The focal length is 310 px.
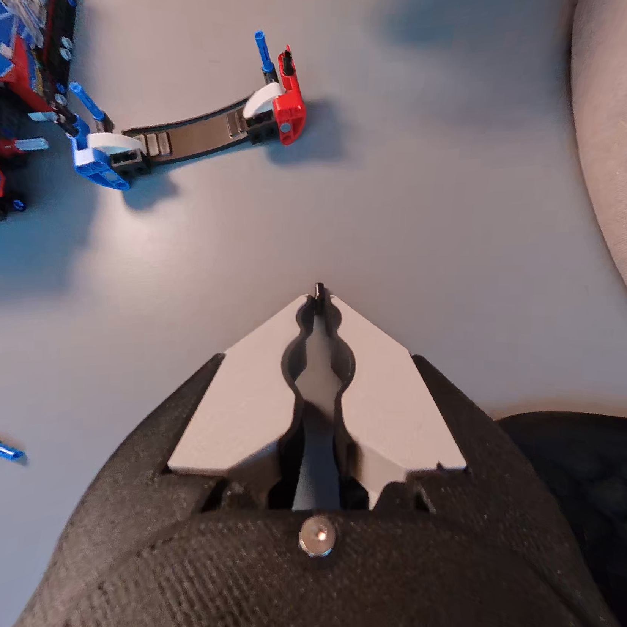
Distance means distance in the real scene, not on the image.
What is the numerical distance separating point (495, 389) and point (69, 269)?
0.23 metres

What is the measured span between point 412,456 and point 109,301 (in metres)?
0.17

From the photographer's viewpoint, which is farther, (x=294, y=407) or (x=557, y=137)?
(x=557, y=137)

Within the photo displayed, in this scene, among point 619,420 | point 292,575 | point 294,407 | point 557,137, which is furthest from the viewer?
point 557,137

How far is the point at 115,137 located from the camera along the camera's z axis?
16.4 cm

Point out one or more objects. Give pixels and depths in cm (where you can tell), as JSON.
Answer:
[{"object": "small black pin", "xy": [318, 289]}, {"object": "sub-assembly", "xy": [200, 128], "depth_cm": 18.4}]

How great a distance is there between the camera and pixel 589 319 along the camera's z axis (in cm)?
14.3

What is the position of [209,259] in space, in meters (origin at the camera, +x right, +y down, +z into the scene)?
(-0.056, -0.029, 0.169)

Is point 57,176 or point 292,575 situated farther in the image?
point 57,176

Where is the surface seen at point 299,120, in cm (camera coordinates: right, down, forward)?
(-0.7, -10.2, 16.8)

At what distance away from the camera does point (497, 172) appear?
16.4 centimetres

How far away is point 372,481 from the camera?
0.224 ft

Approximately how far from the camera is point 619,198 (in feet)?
0.46

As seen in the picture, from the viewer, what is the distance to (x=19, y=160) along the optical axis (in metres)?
0.19

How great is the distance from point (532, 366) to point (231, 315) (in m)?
0.15

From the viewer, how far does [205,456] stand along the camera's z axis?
0.07 meters

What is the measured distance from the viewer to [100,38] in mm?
205
